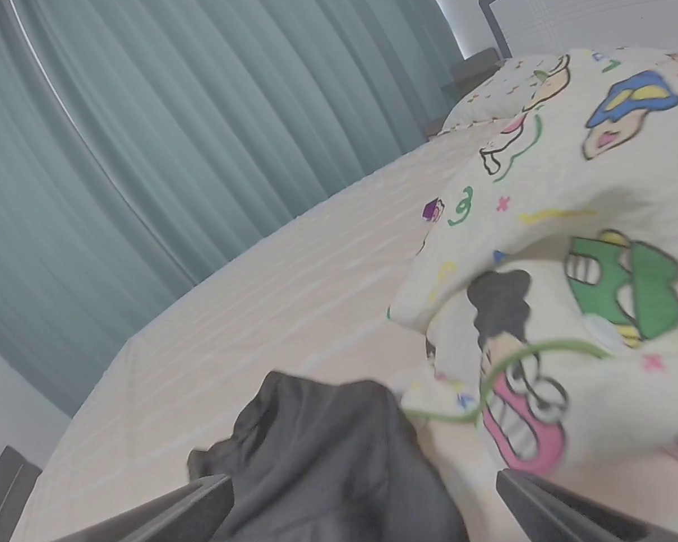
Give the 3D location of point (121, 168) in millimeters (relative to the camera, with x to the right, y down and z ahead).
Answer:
(-1002, -516, 1181)

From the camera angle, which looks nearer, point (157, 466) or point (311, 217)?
point (157, 466)

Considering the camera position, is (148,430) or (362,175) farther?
(362,175)

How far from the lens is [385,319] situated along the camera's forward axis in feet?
0.800

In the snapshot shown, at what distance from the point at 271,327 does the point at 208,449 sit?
17.8 centimetres

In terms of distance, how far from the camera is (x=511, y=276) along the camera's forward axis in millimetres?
96

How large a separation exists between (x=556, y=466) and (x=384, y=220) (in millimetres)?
441

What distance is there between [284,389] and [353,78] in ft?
4.614

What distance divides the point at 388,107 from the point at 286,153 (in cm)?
51.7

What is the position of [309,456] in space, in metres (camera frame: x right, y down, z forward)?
(-0.018, 0.101, 0.139)

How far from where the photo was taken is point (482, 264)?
0.356 feet

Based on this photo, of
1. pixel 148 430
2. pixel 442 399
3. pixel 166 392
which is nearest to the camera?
pixel 442 399

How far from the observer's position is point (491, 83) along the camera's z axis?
84.8 centimetres

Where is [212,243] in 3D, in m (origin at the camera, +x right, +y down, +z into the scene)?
(-0.611, -0.147, 1.370)

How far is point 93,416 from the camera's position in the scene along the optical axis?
0.537 metres

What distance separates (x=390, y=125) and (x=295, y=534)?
4.926 ft

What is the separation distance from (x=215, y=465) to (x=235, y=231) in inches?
51.24

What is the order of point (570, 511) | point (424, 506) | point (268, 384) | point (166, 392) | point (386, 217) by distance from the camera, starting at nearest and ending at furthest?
point (570, 511) < point (424, 506) < point (268, 384) < point (166, 392) < point (386, 217)

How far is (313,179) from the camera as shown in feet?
4.438

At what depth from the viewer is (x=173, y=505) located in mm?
53

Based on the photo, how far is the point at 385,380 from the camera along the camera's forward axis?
0.183 metres

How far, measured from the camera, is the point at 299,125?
1.265 meters

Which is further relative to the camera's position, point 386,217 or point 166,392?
point 386,217
